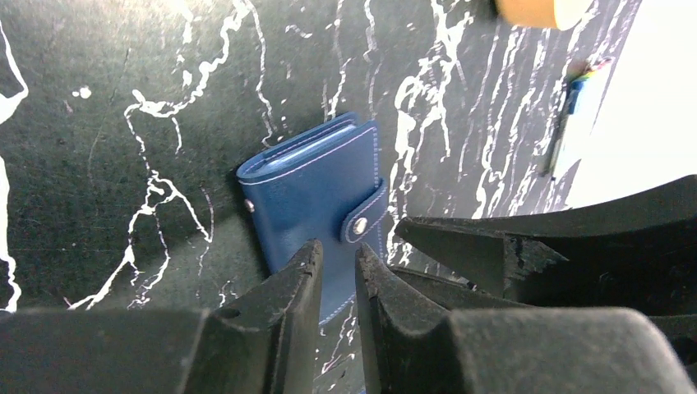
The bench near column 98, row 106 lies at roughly 11.1 centimetres from the camera.
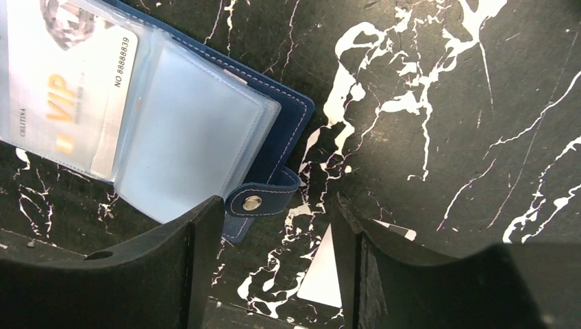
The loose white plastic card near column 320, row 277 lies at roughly 21.1 centimetres from the camera.
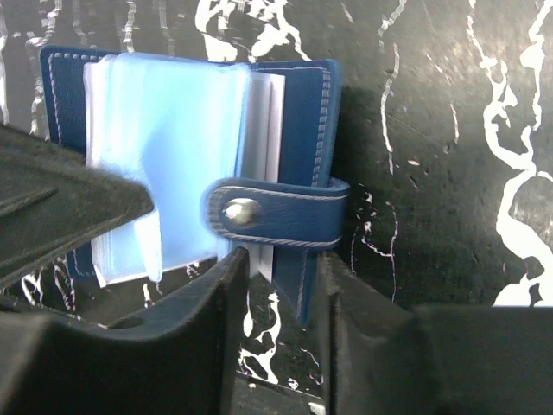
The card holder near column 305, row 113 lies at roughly 13.3 centimetres from the camera.
